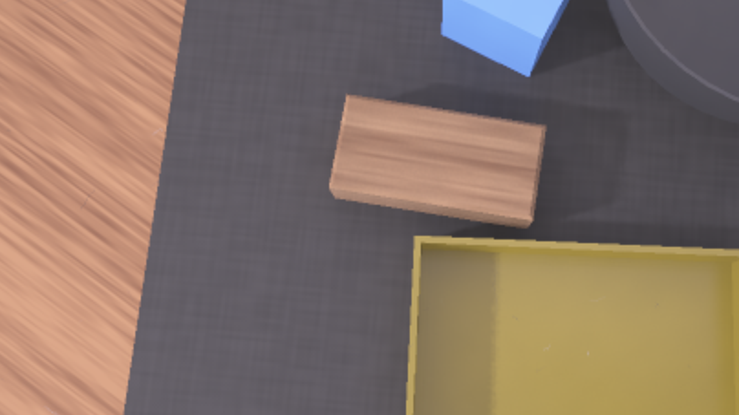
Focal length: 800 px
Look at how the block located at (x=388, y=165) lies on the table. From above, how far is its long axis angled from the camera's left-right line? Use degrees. around 10 degrees
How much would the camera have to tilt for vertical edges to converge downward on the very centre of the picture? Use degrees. around 11 degrees
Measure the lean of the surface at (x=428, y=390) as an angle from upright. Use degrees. around 90 degrees
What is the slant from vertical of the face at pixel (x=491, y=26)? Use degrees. around 0 degrees
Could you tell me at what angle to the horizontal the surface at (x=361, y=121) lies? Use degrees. around 0 degrees
